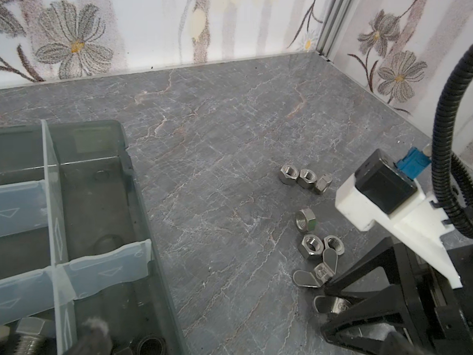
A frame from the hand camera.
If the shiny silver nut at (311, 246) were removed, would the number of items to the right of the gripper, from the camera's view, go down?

Yes.

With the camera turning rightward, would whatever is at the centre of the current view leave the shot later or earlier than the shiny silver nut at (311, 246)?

Earlier.

